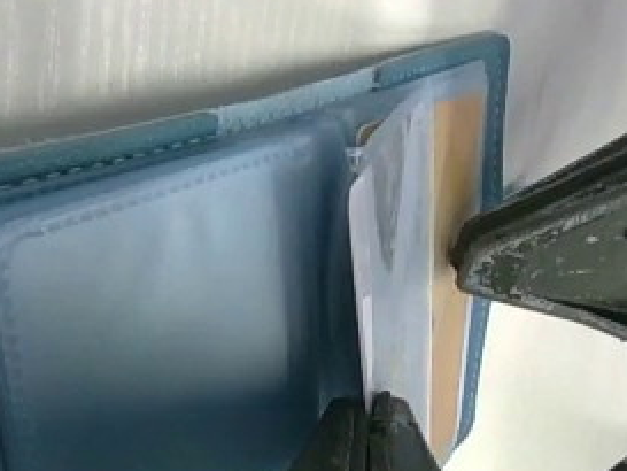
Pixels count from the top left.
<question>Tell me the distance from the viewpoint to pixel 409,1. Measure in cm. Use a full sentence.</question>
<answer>Pixel 409,1 lies at roughly 17.0 centimeters from the camera.</answer>
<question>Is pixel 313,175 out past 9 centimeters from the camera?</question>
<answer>Yes.</answer>
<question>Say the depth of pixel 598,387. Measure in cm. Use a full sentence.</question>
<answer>In this image, the depth of pixel 598,387 is roughly 33.1 centimeters.</answer>
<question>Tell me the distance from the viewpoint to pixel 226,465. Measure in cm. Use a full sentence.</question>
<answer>The depth of pixel 226,465 is 13.3 centimeters.</answer>
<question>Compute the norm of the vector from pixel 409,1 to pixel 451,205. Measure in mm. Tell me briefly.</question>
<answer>Straight-line distance, pixel 409,1 to pixel 451,205: 42 millimeters.</answer>
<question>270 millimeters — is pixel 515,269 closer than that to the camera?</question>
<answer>Yes.</answer>
